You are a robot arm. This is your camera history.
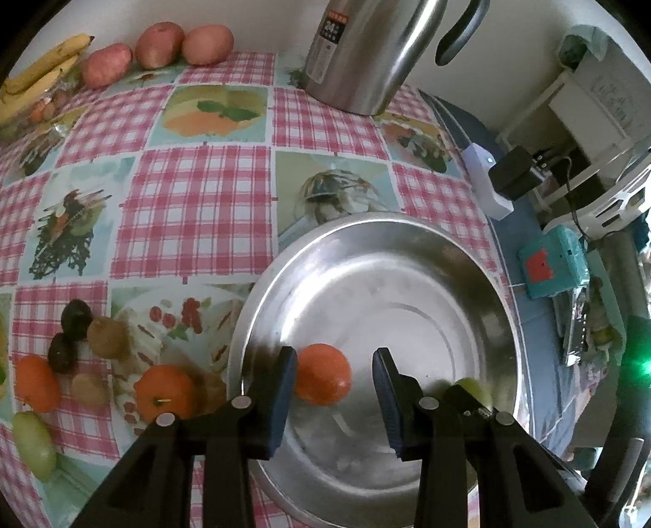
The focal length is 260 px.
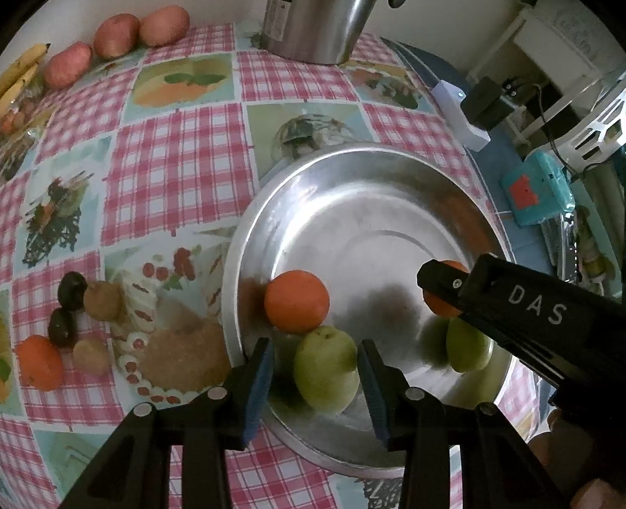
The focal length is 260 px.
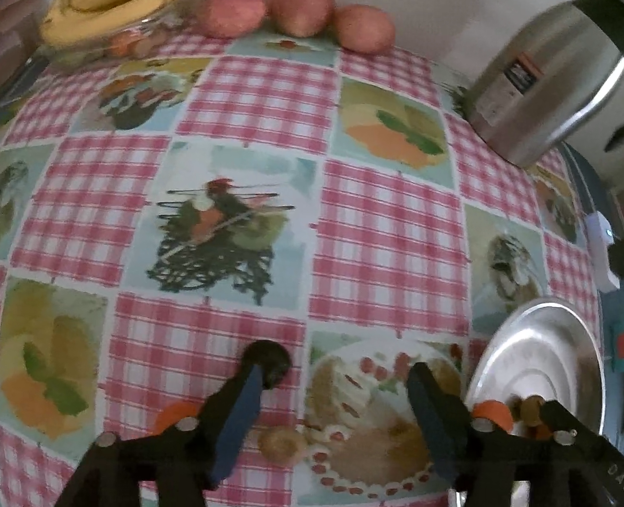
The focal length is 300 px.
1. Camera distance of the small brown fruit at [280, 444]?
5.0 inches
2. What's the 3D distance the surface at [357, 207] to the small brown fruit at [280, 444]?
6.3 inches
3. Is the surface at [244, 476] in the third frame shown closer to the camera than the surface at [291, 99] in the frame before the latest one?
yes
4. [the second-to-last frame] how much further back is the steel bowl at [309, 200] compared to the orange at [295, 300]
1.6 inches
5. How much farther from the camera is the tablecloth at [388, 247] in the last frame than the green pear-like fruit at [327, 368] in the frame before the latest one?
3.3 inches
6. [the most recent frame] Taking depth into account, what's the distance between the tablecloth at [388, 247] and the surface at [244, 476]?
7.0 inches
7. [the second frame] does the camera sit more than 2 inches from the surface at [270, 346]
yes
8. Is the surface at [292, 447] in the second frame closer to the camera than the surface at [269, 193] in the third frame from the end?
yes
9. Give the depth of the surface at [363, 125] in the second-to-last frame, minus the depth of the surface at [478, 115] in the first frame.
-8.6 inches
